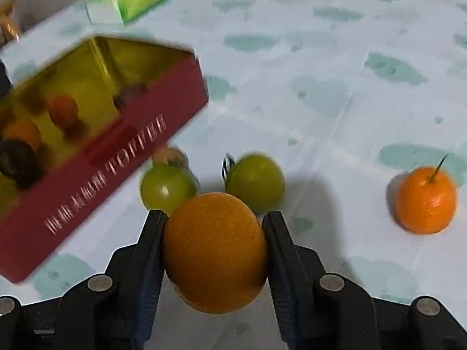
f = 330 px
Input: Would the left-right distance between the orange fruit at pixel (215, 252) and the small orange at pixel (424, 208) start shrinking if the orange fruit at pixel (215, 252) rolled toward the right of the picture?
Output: yes
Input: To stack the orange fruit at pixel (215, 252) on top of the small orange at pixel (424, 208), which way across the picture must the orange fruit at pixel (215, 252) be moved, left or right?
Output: right
